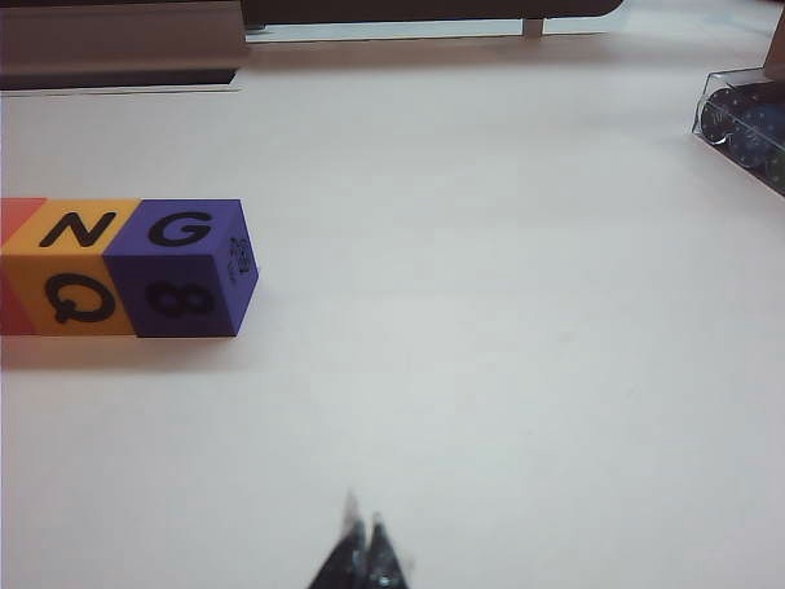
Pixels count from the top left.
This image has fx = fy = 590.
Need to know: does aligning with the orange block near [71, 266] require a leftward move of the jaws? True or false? true
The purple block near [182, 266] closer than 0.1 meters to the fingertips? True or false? false
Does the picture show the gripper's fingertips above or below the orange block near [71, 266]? below
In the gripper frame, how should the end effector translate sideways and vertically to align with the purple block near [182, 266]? left: 0.104 meters; down: 0.043 meters
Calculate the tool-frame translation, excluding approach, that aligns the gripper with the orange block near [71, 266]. left: 0.156 meters; down: 0.044 meters
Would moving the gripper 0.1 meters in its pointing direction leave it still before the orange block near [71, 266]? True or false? true
